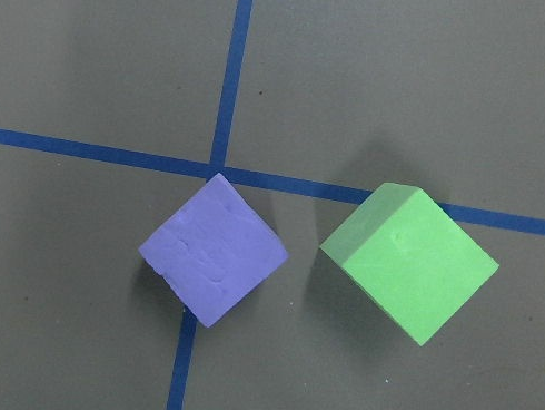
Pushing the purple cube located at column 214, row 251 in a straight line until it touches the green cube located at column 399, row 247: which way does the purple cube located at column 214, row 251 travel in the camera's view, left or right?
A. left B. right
B
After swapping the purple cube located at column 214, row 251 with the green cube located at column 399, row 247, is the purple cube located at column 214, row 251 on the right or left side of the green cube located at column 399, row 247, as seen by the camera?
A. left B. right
B
